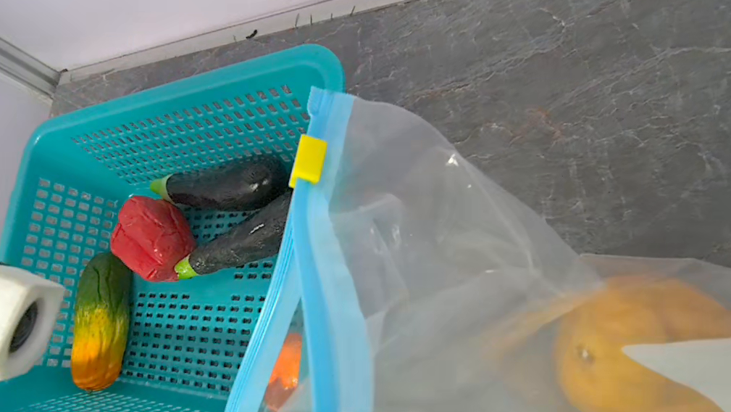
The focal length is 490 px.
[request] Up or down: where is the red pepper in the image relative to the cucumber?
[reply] up
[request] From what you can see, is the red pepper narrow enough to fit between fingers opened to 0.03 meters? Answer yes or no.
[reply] No.
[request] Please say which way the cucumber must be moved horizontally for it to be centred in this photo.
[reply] right
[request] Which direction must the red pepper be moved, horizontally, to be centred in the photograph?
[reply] right
